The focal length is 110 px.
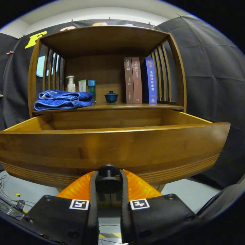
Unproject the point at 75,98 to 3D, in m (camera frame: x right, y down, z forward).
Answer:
(-0.141, -0.084, 0.308)

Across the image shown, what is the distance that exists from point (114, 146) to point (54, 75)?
1.774 ft

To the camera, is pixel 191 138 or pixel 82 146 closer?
pixel 82 146

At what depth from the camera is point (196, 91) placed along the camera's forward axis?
0.74 m

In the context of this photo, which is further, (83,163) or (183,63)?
(183,63)

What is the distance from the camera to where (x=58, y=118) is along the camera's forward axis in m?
0.38

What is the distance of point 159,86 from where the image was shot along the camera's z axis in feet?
1.70

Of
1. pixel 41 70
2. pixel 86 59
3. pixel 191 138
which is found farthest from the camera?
pixel 41 70

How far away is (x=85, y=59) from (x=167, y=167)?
73.6 cm

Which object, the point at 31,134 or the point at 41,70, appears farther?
the point at 41,70

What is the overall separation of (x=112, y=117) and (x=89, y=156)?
266mm

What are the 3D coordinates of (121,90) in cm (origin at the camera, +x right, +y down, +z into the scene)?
(-0.6, -22.2, 64.7)

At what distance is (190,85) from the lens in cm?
77.4

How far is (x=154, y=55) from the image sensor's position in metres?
0.50

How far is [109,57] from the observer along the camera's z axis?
1.905 feet

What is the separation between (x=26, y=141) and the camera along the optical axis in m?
0.11

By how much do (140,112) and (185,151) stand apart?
26.9 cm

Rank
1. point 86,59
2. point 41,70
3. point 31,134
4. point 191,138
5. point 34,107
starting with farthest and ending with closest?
point 41,70 → point 86,59 → point 34,107 → point 191,138 → point 31,134

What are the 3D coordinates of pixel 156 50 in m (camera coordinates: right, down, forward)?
(0.196, -0.441, 0.451)

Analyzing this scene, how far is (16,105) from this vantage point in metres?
0.76

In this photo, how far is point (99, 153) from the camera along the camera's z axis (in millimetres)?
132

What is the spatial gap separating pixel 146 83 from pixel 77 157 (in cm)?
49.1

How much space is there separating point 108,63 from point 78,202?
722 millimetres
